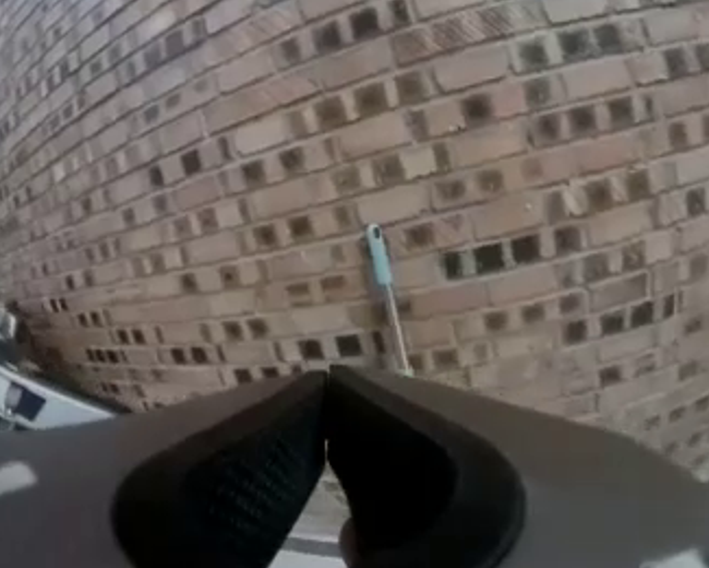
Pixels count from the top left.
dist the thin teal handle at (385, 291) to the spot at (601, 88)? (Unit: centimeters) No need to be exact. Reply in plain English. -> Roughly 50cm.
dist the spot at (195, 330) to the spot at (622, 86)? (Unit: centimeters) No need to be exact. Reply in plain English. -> Roughly 97cm.
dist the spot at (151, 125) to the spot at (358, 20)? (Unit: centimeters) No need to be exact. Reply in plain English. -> Roughly 47cm.
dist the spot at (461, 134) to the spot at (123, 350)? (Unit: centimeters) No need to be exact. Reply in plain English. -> Roughly 102cm.
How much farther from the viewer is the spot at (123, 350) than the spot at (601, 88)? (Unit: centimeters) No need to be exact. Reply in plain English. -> That's about 45cm.
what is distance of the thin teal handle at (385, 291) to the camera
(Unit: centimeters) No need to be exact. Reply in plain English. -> I'd say 60cm.
